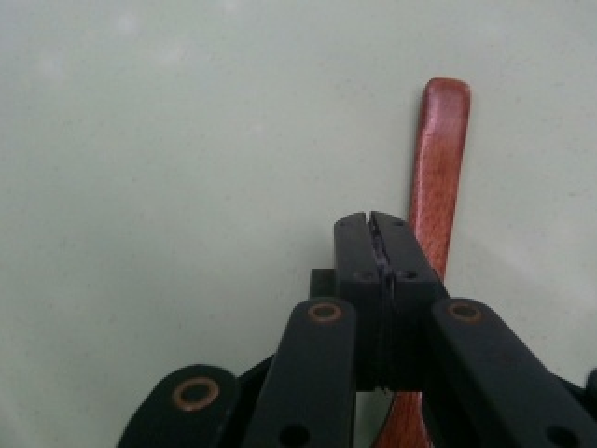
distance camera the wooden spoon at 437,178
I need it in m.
0.130 meters

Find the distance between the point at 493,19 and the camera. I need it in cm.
14.6 centimeters

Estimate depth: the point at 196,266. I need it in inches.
5.4 inches

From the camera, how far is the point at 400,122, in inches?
5.5 inches

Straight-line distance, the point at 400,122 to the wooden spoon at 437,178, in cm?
2.5 centimeters

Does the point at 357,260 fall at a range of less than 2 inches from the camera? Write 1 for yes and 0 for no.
0

